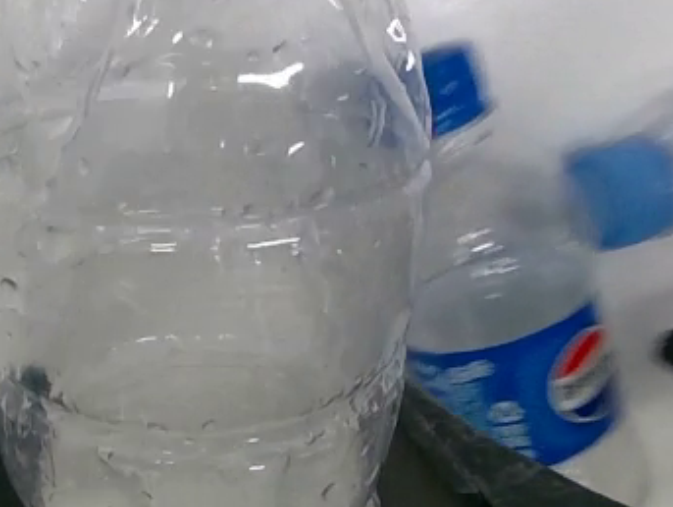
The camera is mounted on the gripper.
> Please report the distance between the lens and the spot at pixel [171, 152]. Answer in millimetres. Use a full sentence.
Along the camera's viewing axis, the spot at pixel [171, 152] is 139 mm out.
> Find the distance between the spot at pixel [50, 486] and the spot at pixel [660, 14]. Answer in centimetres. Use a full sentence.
Measured in 3D, the distance from the spot at pixel [50, 486] to the spot at pixel [660, 14] is 22.7 cm.
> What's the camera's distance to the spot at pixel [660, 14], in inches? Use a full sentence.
The spot at pixel [660, 14] has a depth from the camera of 10.0 in.
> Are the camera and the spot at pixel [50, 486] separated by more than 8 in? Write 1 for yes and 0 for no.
0
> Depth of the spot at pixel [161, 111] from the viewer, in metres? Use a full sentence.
Along the camera's viewing axis, the spot at pixel [161, 111] is 0.140 m out.
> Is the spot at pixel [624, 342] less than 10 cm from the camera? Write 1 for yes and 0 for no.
0
